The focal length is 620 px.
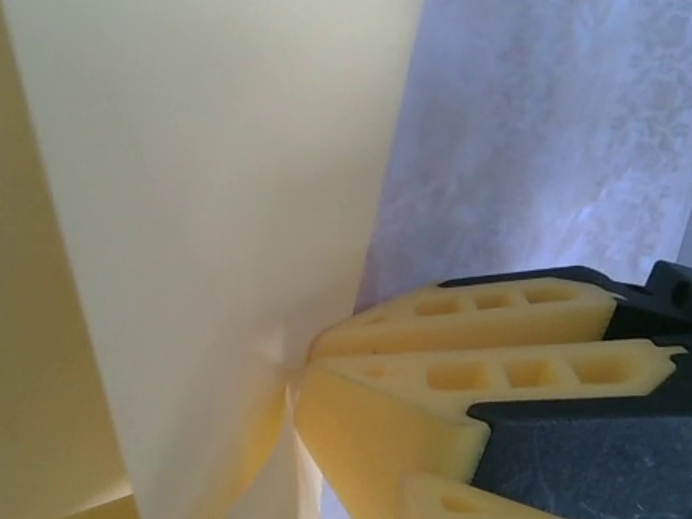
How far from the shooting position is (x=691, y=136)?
1.369ft

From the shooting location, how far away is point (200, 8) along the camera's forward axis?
0.272 ft

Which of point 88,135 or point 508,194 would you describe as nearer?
point 88,135

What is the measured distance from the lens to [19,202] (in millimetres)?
72

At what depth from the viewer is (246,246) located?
100 mm

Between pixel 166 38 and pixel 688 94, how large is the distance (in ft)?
1.247

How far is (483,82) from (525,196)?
0.055 meters

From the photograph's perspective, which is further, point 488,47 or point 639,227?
point 639,227

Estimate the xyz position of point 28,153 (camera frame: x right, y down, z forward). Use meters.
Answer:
(-0.038, -0.013, 0.072)

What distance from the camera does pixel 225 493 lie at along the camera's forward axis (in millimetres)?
81

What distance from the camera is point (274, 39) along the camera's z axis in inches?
3.78

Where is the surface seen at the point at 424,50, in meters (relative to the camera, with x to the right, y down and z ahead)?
(0.017, -0.045, 0.134)

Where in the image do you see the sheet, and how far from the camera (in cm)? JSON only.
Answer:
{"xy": [203, 207], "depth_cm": 9.0}

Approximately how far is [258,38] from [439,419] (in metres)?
0.061

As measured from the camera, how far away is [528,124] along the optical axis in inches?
7.49

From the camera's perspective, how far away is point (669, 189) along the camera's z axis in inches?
15.97

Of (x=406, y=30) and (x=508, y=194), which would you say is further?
(x=508, y=194)

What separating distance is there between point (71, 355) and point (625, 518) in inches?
3.15
